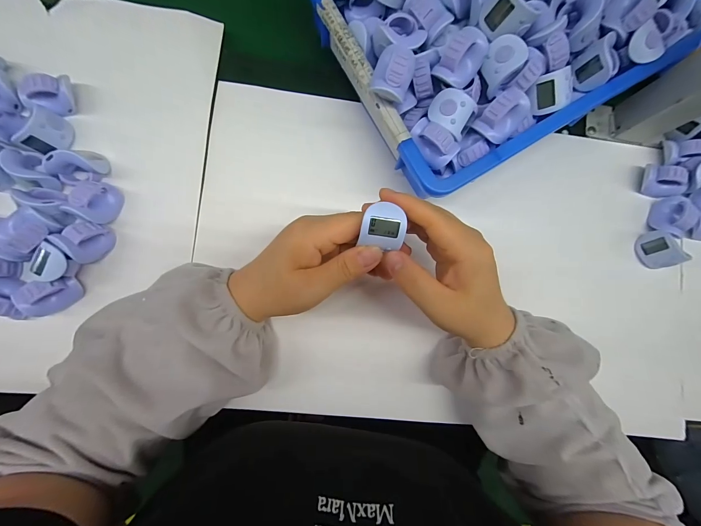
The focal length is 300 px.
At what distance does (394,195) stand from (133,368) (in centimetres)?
22.1

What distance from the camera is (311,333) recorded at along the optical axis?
0.293 meters

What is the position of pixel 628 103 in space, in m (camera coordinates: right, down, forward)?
(0.294, -0.169, 0.322)

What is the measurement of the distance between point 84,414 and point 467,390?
273 millimetres

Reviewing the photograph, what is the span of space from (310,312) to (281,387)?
0.240ft

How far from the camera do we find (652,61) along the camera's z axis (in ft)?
0.858

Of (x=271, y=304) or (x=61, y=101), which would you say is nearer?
(x=271, y=304)

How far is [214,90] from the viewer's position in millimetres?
297

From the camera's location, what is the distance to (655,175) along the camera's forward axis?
1.044ft

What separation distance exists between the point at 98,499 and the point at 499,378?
0.299 m

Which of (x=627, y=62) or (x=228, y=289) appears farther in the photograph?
(x=627, y=62)

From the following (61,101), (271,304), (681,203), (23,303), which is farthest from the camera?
(681,203)

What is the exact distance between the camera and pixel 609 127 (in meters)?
0.337

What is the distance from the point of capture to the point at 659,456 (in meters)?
0.561

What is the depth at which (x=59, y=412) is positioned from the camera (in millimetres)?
201

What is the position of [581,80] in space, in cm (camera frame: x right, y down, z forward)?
(20.4, -16.1, 26.9)

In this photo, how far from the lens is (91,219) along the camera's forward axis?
0.260 meters

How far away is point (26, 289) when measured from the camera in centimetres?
24.2

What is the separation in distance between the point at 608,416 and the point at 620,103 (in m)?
0.321

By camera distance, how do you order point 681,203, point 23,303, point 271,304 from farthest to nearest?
1. point 681,203
2. point 23,303
3. point 271,304

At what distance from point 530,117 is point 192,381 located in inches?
13.69

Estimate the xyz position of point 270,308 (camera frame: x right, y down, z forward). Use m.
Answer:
(-0.056, 0.032, 0.214)

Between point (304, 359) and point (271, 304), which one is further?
point (304, 359)
